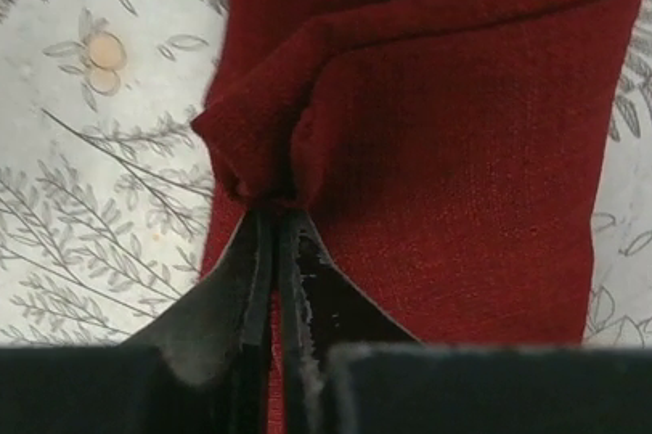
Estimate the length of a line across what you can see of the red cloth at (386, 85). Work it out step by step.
Physical size: about 8.4 cm
Opposite edges: (223, 49), (603, 134)
Size in the image = sqrt((603 - 223)^2 + (134 - 49)^2) = 389 px
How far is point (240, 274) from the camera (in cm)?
10.4
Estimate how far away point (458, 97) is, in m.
0.135
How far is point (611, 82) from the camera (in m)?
0.139
